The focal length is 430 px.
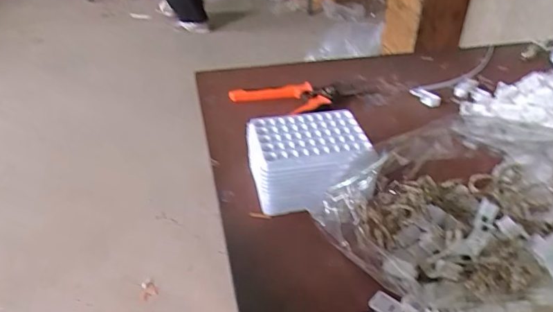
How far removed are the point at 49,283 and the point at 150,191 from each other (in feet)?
1.445

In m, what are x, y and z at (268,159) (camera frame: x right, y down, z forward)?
(-0.008, 0.004, 0.452)

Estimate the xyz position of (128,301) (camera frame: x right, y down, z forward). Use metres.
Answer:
(-0.409, 0.406, 1.223)

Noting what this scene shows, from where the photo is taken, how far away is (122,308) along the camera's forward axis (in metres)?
1.207

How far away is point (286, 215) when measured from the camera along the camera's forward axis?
47.8 centimetres

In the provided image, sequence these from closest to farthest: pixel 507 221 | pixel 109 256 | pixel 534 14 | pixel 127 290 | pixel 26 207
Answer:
pixel 507 221
pixel 534 14
pixel 127 290
pixel 109 256
pixel 26 207

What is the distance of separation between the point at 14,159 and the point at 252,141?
5.404 ft

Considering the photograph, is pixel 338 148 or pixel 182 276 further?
pixel 182 276

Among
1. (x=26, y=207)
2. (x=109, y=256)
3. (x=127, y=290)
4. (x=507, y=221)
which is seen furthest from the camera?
(x=26, y=207)

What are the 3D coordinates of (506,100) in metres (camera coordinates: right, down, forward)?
(0.319, -0.077, 0.574)

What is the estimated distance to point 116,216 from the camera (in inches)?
62.07

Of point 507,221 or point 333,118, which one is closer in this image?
point 507,221

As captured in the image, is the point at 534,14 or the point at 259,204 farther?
the point at 534,14

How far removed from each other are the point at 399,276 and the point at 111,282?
3.658ft

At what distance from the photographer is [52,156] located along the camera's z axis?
1825 millimetres

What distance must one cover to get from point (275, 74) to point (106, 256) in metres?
0.980

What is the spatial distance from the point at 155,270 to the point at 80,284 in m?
0.226

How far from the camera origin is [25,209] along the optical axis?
159.7 centimetres

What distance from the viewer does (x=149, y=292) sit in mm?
1242

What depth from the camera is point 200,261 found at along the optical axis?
1.328 m

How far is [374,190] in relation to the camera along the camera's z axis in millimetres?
478

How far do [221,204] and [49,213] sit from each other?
1.349 m

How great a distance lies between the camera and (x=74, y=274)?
1.358 m
